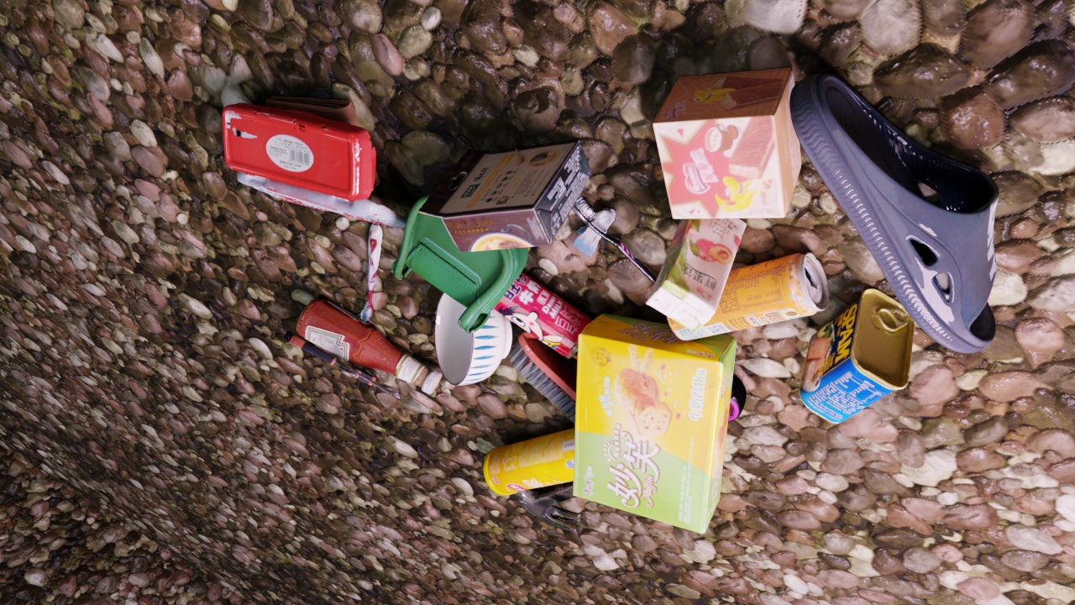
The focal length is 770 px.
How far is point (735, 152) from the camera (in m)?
0.585
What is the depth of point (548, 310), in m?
0.844
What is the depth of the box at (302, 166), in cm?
83.4
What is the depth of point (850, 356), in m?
0.678
